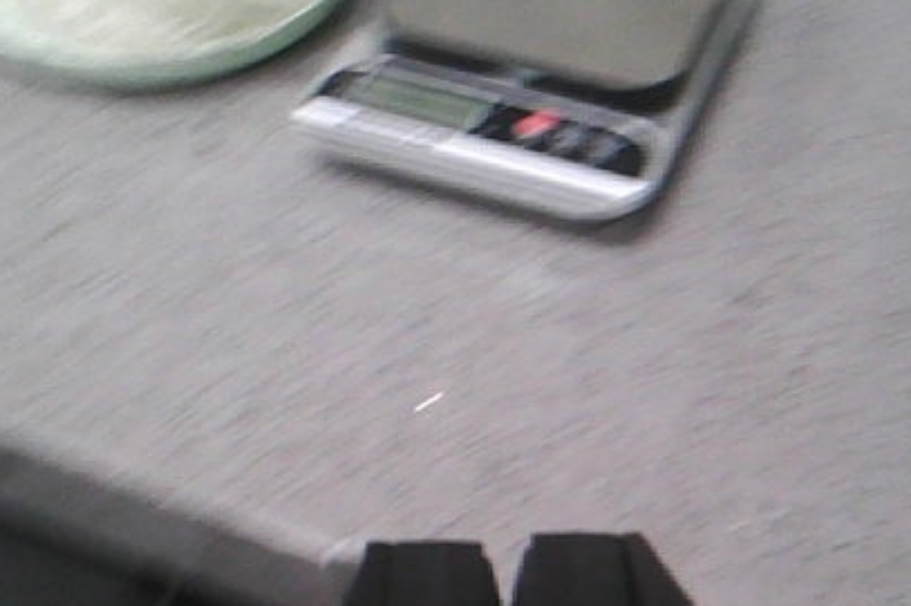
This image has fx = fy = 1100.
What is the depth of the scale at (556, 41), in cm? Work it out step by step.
Real size ≈ 14.3 cm
Edges: (384, 3), (714, 86)
Size in the image = √((714 - 384)² + (86 - 3)²) = 340 px
Distance = focal length × real size / size in the image = 1100 × 14.3 / 340 = 46.3 cm
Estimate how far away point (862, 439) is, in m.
0.35
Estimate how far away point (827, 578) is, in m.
0.32
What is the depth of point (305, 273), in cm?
40.6
